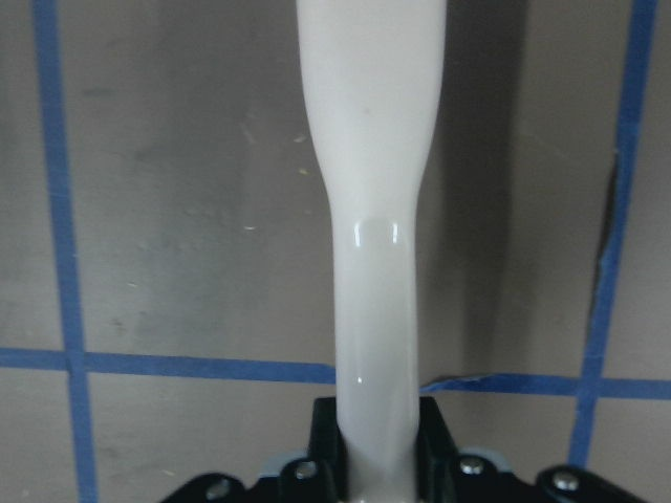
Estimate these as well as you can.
> Work out how far point (x=55, y=79) is from the camera's viewpoint. [millimetres]
Close to 197 mm.
> Of the two, point (x=350, y=149) and point (x=144, y=127), which is closest to the camera?
Point (x=350, y=149) is nearer.
> Point (x=461, y=82) vs point (x=149, y=402), which is nearer the lens?
Point (x=461, y=82) is nearer.
